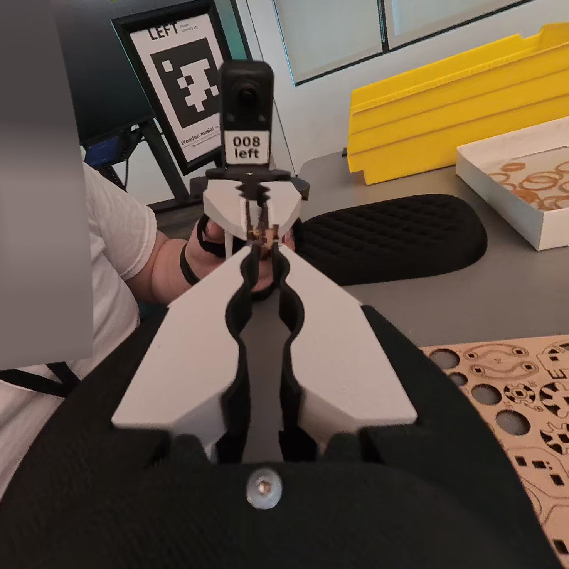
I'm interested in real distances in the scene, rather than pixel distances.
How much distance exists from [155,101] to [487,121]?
0.623 m

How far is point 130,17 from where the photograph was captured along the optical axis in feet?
1.863

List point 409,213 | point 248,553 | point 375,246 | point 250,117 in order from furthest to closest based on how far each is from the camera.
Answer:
point 409,213 > point 375,246 > point 250,117 > point 248,553

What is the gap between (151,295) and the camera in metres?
0.441

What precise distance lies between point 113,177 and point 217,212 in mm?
1900

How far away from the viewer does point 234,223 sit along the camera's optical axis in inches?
6.04

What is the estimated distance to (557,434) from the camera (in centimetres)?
15.0

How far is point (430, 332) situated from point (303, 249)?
14.4cm

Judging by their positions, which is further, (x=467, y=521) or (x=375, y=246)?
(x=375, y=246)

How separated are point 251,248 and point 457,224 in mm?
226

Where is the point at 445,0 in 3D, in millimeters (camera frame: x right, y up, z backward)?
(1075, 1916, -2058)

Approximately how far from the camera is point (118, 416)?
64 mm

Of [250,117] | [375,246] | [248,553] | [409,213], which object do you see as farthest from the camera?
[409,213]

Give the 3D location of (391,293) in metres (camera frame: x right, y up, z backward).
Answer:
(0.085, -0.006, -0.257)

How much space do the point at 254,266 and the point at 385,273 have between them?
17.1cm

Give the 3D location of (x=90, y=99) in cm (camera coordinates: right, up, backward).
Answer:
(-89.4, 85.3, -134.1)

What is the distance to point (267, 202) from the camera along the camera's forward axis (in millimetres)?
172

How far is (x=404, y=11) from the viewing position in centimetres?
211.9

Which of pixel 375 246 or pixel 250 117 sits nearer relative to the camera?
pixel 250 117

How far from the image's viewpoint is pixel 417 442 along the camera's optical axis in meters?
0.063

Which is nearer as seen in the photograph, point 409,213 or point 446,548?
point 446,548

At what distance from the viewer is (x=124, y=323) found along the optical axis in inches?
13.49

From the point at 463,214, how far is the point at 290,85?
2.662 m
